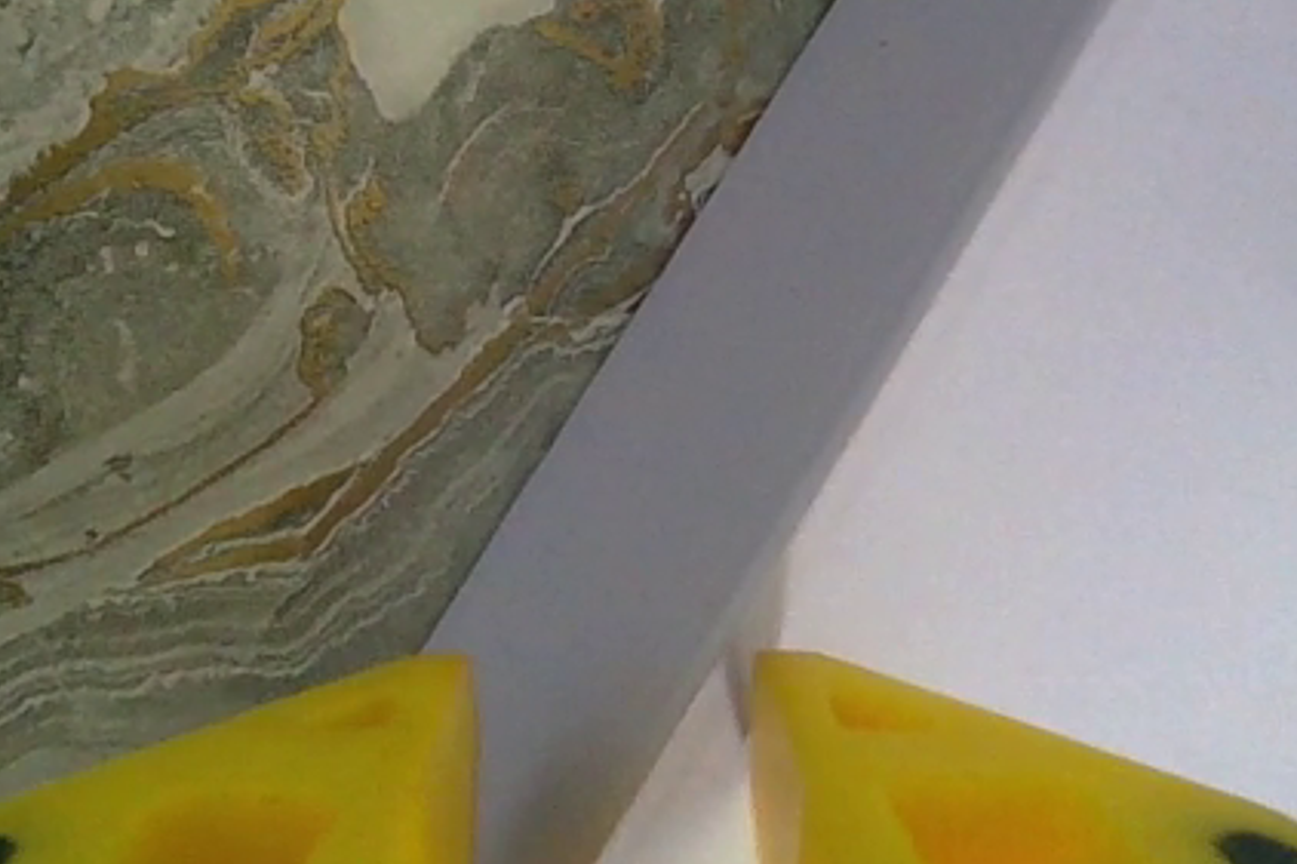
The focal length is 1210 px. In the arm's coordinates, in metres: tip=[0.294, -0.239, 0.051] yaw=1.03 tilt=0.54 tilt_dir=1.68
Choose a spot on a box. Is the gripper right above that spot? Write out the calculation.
Box: pixel (1114, 296)
Going straight down, the gripper lands at: (586, 699)
Gap right in the picture ≈ 0.048 m
Gap up in the picture ≈ 0.031 m
Picture right, in the arm's axes = (cos(yaw), sin(yaw)) = (cos(1.03), sin(1.03)) = (0.515, 0.857)
Picture up, in the arm's axes = (-sin(yaw), cos(yaw)) = (-0.857, 0.515)
Move = gap right × picture right + gap up × picture up = 0.048 × (0.515, 0.857) + 0.031 × (-0.857, 0.515) = (-0.002, 0.057) m
Target = tip + move = (0.294, -0.239) + (-0.002, 0.057) = (0.292, -0.182) m
Length of the move = √((-0.002)² + 0.057²) = 0.057 m
Lined up (within 0.02 m)? 0.057 ≥ 0.02, so no
